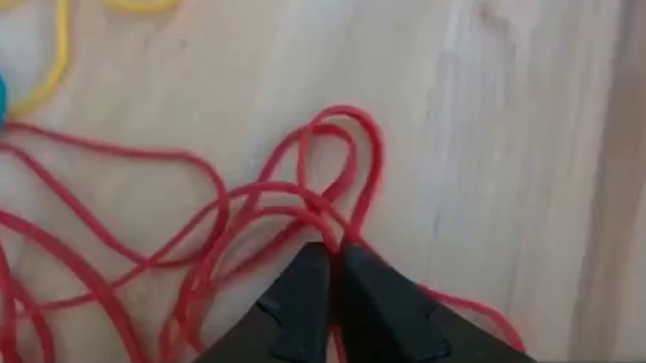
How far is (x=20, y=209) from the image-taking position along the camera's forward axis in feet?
0.39

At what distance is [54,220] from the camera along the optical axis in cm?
11.8

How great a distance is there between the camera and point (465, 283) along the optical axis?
11.8 centimetres

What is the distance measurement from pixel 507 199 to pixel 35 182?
11.9cm

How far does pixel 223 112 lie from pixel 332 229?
41 millimetres

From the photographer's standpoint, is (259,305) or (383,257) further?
(383,257)

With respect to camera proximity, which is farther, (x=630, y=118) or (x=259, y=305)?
(x=630, y=118)

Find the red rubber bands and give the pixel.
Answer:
(313, 224)

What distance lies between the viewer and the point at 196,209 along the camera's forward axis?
0.12 metres

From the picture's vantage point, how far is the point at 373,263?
94mm

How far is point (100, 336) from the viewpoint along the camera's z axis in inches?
4.42

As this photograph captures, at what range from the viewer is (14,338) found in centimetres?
11.1

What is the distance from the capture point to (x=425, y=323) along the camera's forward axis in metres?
0.07

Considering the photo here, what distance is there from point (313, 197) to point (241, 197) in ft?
0.06

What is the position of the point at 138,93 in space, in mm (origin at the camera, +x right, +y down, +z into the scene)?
(-49, -23, 126)

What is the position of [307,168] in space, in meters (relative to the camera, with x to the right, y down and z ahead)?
(-0.004, -0.003, 0.122)

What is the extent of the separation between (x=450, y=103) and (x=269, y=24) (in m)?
0.05
